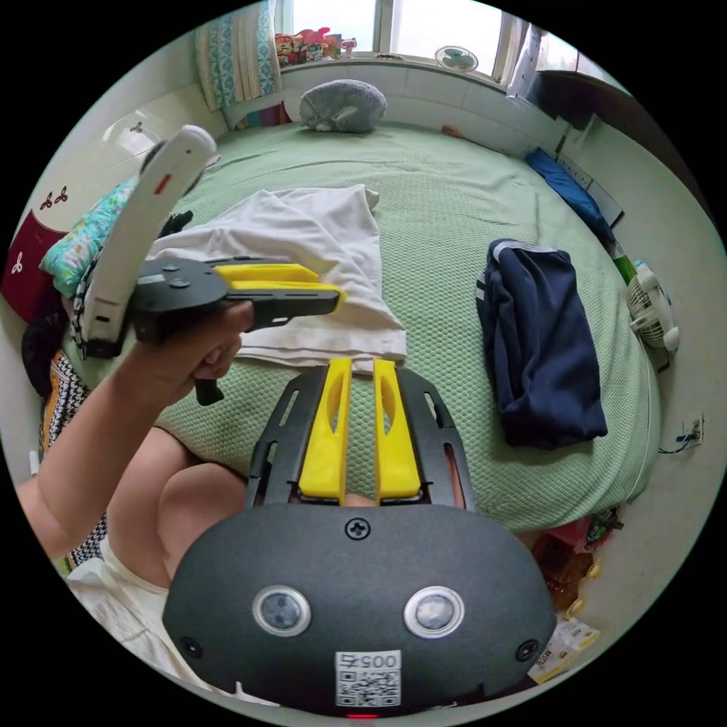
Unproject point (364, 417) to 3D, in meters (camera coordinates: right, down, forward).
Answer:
(-0.002, 0.052, 0.217)

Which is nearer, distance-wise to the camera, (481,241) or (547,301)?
(547,301)

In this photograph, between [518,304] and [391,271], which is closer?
[518,304]

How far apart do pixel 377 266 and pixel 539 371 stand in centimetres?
24.4

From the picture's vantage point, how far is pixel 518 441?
0.639ft

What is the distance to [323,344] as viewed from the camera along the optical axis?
9.35 inches

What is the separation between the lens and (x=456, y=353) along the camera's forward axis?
238mm

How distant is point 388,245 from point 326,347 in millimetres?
192

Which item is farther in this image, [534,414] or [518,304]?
[518,304]

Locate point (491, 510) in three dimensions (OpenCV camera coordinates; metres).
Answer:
(0.156, 0.177, 0.201)

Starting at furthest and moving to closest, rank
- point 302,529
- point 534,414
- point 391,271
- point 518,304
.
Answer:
point 391,271
point 518,304
point 534,414
point 302,529

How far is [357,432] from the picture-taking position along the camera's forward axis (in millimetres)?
213

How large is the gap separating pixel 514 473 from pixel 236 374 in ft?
1.197

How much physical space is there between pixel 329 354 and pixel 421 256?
7.90 inches

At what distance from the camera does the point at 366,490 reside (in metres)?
0.200

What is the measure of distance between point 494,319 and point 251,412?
0.306m

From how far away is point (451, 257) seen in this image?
0.282 meters

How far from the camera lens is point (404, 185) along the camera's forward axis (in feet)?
1.197

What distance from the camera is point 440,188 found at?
1.208 ft

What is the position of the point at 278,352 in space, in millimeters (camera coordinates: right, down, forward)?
(-106, -19, 241)

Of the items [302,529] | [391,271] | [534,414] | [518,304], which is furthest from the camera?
[391,271]

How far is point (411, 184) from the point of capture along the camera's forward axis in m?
0.367

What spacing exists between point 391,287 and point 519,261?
0.597 ft
